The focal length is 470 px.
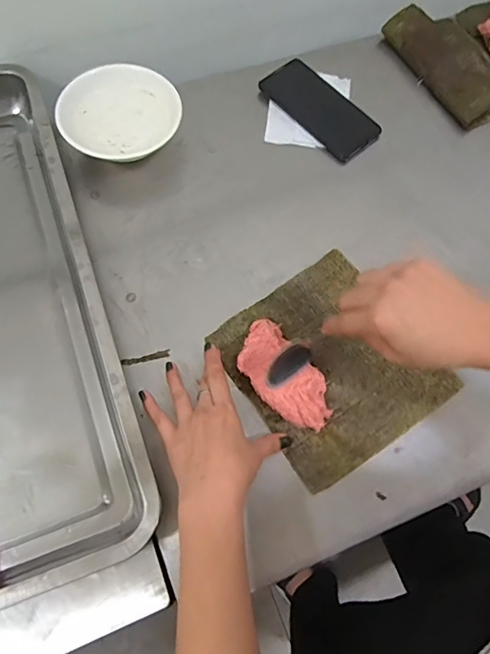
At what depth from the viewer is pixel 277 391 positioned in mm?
466

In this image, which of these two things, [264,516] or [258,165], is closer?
[264,516]

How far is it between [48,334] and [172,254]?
159 millimetres

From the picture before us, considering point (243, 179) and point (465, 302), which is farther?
point (243, 179)

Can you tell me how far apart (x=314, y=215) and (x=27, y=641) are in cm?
50.3

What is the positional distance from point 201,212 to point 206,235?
0.111 feet

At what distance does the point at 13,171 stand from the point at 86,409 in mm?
317

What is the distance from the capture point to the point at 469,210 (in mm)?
579

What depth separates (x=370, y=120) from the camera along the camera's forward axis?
62.4cm

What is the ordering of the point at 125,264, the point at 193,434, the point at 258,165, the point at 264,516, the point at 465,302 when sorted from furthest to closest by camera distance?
the point at 258,165
the point at 125,264
the point at 264,516
the point at 193,434
the point at 465,302

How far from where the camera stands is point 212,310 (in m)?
0.518

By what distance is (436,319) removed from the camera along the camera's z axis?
33.0cm

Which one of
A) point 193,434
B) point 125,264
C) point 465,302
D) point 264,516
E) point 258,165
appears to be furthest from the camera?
point 258,165

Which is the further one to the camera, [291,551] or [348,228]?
[348,228]

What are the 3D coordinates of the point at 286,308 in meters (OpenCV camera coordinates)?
(0.046, -0.020, 0.518)

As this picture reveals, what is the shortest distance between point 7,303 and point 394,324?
405 mm

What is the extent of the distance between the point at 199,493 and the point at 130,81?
495 millimetres

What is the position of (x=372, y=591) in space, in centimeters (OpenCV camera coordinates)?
(28.9, 60.0, 106.6)

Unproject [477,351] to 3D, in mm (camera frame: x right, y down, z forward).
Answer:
(161, 17, 325)

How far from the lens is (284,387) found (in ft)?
1.524

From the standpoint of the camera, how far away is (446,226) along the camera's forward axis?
1.851 feet

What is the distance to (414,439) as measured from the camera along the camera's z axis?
0.464m

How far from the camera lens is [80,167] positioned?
1.924ft
